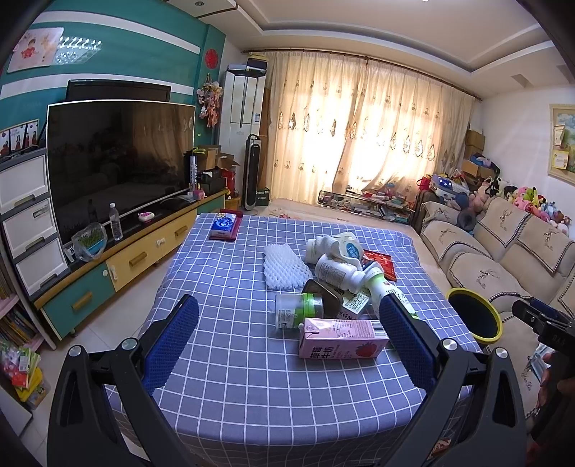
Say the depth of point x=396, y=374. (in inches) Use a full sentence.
Looking through the camera, point x=396, y=374 is about 11 in away.
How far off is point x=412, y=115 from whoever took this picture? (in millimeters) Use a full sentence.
Point x=412, y=115 lies at roughly 2293 mm from the camera.
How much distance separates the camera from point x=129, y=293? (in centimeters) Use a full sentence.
From where the picture was taken, point x=129, y=293 is about 131 cm away.
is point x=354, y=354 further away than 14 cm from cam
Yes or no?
yes
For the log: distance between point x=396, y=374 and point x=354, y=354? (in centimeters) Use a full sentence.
The estimated distance from point x=354, y=354 to point x=396, y=374 is 8 cm.
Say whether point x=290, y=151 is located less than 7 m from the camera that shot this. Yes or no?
yes
